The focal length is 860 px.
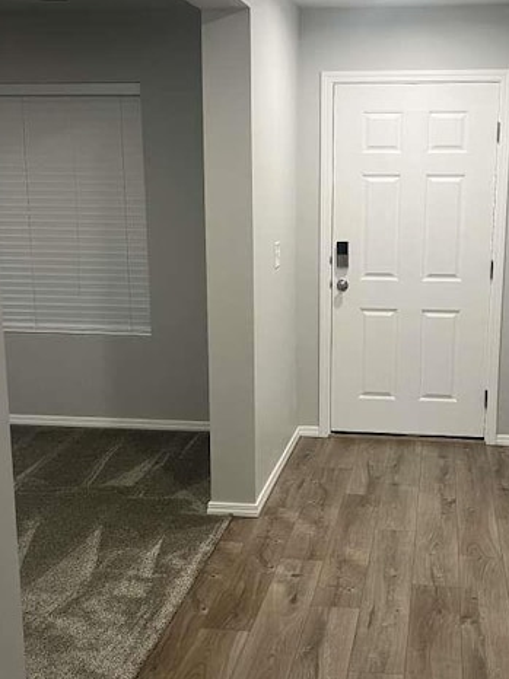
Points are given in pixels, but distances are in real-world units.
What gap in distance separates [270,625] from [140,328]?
2.62 meters

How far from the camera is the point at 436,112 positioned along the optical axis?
15.3 ft

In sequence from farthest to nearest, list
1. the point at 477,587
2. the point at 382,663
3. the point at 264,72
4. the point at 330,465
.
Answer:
the point at 330,465 > the point at 264,72 > the point at 477,587 > the point at 382,663

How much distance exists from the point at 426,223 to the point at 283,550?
2.12m

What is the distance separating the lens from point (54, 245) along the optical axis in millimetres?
5265

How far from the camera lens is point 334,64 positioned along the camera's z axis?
470 centimetres

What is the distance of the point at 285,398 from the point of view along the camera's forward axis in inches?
185

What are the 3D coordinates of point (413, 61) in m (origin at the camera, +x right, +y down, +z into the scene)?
(0.86, -1.50, 4.62)

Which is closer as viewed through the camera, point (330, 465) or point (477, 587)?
point (477, 587)

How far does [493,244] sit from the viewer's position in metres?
4.70

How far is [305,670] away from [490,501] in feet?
5.50

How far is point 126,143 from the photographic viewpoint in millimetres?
5053

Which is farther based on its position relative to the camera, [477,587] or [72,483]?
[72,483]

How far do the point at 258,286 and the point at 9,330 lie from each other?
212 centimetres

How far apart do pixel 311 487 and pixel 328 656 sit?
5.05ft

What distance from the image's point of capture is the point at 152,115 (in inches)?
196

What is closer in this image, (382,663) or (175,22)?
(382,663)

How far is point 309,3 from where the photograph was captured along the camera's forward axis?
4525mm

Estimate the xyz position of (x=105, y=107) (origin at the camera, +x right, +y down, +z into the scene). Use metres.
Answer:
(-0.85, -1.34, 5.05)

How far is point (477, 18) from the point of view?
4.51 meters

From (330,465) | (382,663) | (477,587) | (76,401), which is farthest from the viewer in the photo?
(76,401)

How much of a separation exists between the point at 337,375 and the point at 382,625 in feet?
7.35

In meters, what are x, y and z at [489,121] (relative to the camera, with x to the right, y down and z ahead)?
(1.27, -1.18, 4.61)
